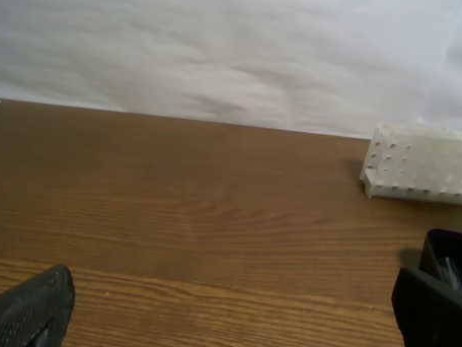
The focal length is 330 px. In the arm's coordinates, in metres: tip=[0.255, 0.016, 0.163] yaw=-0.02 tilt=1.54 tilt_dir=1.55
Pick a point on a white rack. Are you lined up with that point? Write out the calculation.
White rack: at (442, 164)
Where the gripper would land, going straight down: below the picture
Offset right in the picture ≈ 0.271 m
Offset up in the picture ≈ 0.333 m
Picture right, in the arm's axes = (cos(yaw), sin(yaw)) = (cos(-0.02), sin(-0.02)) = (1.000, -0.020)
Picture up, in the arm's axes = (-sin(yaw), cos(yaw)) = (0.020, 1.000)
Move = offset right × picture right + offset up × picture up = 0.271 × (1.000, -0.020) + 0.333 × (0.020, 1.000) = (0.278, 0.328) m
Target = tip + move = (0.255, 0.016) + (0.278, 0.328) = (0.533, 0.344) m
Length of the move = √(0.278² + 0.328²) = 0.430 m
Lined up (within 0.02 m)? 0.430 ≥ 0.02, so no
